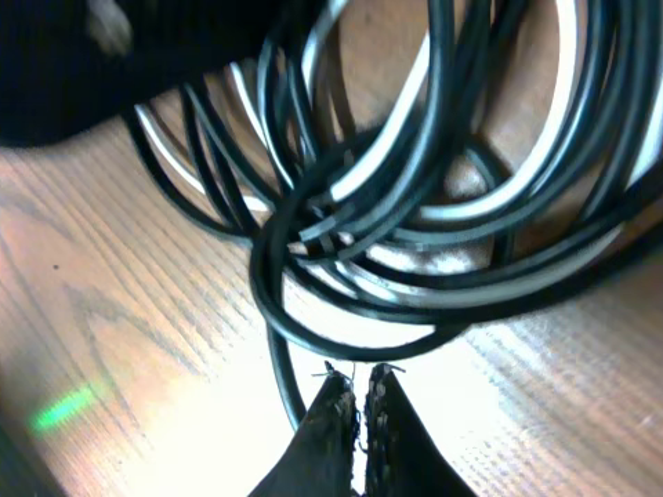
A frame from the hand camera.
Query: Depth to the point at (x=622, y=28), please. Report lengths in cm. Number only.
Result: 8.6
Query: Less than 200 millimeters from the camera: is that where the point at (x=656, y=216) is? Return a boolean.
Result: True
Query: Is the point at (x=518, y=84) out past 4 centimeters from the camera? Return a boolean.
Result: True
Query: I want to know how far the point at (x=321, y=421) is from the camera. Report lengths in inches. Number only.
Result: 2.7
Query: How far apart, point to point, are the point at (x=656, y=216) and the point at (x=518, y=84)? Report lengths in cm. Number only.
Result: 4.2
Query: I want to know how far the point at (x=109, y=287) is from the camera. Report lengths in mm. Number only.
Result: 208
